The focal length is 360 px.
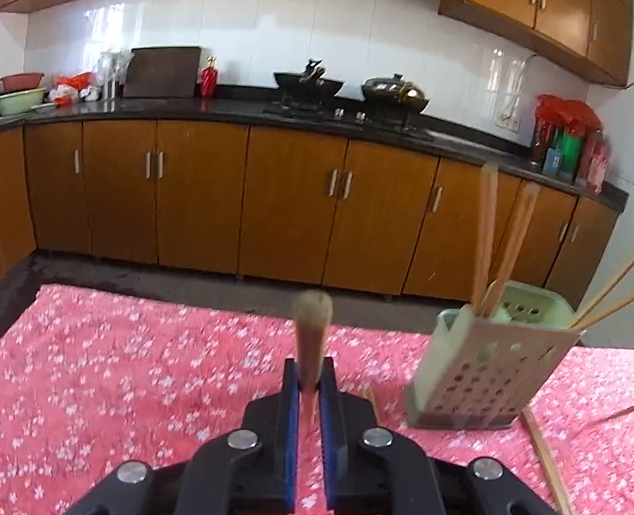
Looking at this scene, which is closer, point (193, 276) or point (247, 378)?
point (247, 378)

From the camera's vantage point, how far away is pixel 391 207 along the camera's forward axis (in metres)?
1.435

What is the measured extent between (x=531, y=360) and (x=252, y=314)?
1.260 m

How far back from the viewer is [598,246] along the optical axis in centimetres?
150.7

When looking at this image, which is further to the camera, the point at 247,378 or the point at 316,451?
the point at 247,378

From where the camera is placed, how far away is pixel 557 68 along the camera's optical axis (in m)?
1.608

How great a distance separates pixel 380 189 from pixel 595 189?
4.007 ft

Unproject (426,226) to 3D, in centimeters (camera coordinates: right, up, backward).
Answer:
(46.8, 13.4, -147.8)

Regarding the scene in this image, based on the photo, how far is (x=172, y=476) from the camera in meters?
0.064

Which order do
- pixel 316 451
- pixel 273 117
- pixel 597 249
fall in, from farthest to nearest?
pixel 597 249 → pixel 273 117 → pixel 316 451

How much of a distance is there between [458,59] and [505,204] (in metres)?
0.883

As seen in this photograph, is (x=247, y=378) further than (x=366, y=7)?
No

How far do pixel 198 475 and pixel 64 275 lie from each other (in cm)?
182.1

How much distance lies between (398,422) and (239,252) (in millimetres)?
1290

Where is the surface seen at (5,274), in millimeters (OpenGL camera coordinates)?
(-1489, -49, -1227)

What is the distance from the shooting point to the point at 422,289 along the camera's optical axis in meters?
1.638

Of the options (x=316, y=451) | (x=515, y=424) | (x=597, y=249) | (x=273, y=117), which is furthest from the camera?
(x=597, y=249)

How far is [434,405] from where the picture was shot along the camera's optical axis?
295mm

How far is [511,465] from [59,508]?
0.401 metres

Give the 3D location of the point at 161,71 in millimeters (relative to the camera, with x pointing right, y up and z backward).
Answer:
(-802, 995, -1576)

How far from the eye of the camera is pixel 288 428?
3.16 inches

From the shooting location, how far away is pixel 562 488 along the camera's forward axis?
0.238 meters

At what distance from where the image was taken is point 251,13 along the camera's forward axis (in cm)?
152.6
